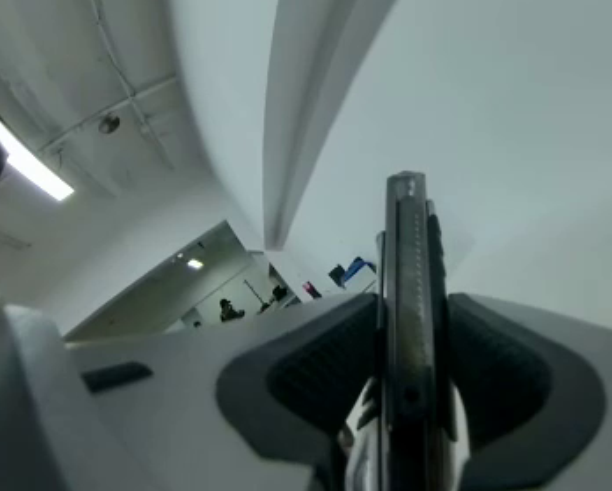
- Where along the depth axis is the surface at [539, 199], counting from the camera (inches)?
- 15 in
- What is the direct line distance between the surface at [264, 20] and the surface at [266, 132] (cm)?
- 45 cm
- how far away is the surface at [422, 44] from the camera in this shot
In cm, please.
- 36 cm
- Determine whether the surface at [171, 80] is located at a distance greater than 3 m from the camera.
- no
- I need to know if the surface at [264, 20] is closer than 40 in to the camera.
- yes
